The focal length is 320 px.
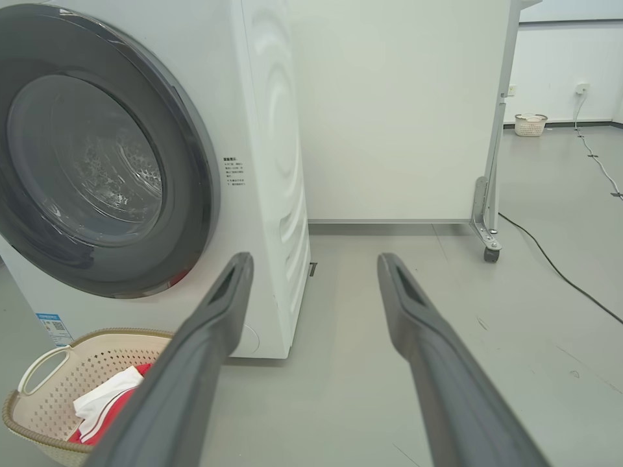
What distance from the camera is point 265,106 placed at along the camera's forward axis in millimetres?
571

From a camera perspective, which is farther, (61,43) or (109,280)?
(109,280)

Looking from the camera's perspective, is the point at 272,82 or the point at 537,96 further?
the point at 537,96

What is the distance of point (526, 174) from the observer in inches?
70.91

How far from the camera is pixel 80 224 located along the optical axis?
0.596 metres

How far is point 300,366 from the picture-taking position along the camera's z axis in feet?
2.331

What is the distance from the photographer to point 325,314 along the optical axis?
2.856 ft

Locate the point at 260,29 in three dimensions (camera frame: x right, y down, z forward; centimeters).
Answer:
(-8.8, -34.7, 55.8)

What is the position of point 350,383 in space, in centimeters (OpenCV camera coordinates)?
(8.3, 32.3, 65.7)

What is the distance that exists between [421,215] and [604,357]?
26.28 inches

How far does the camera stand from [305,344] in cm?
77.2

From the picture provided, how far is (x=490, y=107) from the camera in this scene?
0.979 meters

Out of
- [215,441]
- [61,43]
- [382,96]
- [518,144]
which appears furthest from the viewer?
[518,144]

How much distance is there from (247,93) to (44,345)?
0.906 metres

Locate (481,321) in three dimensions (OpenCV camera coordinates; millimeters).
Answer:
(431, 224, 795)

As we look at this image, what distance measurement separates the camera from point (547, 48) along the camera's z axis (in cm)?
269.5

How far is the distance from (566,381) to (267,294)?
629 millimetres

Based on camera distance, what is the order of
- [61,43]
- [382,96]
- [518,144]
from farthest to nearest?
[518,144]
[382,96]
[61,43]

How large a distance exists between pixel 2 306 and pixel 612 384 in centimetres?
173.0

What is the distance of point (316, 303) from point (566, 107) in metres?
3.167

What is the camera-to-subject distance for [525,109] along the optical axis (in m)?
2.924

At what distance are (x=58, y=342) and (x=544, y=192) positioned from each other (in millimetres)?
1978

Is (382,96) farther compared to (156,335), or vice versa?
(382,96)
